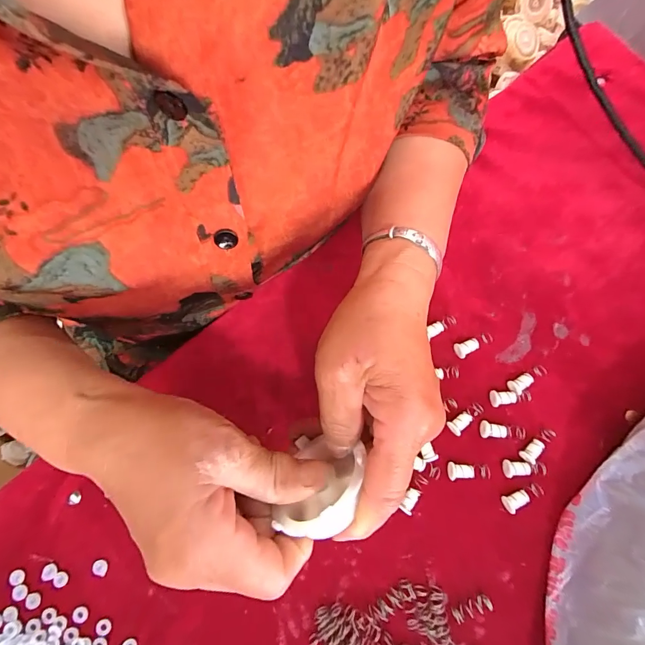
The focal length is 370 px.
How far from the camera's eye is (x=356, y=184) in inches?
8.36

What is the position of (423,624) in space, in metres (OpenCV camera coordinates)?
(0.065, 0.194, 0.242)

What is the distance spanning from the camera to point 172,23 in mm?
131

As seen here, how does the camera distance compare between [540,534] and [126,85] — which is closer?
[126,85]

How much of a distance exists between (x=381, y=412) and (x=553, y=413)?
16.7cm

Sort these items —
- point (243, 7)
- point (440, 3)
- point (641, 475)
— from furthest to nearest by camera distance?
point (641, 475)
point (440, 3)
point (243, 7)

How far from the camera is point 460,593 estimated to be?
0.25 metres

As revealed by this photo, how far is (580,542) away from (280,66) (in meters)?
0.33

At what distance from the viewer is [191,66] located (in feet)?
0.47

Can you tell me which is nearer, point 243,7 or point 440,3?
point 243,7

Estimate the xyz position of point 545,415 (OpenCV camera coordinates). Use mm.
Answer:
(157, 66, 264)

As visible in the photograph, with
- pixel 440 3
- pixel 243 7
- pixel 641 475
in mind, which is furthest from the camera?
pixel 641 475

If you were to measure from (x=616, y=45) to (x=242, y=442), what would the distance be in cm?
44.3

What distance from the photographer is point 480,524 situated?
0.26 meters

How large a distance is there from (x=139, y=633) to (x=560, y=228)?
1.378 ft

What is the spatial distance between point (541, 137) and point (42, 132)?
341 millimetres

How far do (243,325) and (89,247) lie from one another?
12.6 centimetres

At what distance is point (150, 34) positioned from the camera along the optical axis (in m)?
0.13

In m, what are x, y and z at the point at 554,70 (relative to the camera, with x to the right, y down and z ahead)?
(0.198, -0.216, 0.316)

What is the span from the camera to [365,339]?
175 mm

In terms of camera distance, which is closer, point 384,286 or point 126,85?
point 126,85

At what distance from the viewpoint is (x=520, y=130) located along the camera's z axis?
30.6 cm

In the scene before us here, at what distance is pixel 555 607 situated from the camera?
24.1cm
